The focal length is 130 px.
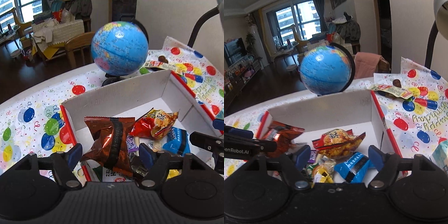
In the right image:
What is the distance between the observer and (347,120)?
1.152 feet

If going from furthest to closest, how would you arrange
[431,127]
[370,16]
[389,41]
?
[389,41], [370,16], [431,127]

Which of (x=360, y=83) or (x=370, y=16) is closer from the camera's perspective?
(x=360, y=83)

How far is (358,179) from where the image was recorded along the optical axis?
0.207 metres

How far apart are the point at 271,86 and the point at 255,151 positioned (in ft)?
9.062

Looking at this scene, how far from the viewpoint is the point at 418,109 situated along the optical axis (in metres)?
0.343

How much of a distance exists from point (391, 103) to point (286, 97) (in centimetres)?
43.4

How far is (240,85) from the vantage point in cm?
259.3

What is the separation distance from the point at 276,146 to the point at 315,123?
0.169 metres

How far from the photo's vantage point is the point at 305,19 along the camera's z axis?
3611 millimetres

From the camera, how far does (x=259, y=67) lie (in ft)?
11.756

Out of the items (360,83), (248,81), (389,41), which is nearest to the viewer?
(360,83)

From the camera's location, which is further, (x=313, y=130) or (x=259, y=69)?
(x=259, y=69)

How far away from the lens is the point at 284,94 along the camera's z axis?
6.983 feet

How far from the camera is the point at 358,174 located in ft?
0.695

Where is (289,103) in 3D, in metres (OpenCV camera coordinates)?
(-0.118, -0.022, 0.308)

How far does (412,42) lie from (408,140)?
27.33 inches

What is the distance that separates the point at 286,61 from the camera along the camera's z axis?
3.626 m

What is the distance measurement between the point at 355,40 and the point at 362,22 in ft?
1.025

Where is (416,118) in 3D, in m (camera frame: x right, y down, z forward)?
(0.238, 0.018, 0.325)

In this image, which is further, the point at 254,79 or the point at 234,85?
the point at 254,79

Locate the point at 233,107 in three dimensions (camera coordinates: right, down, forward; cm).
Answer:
(-229.0, -12.3, 218.1)

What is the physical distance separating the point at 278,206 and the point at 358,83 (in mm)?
518
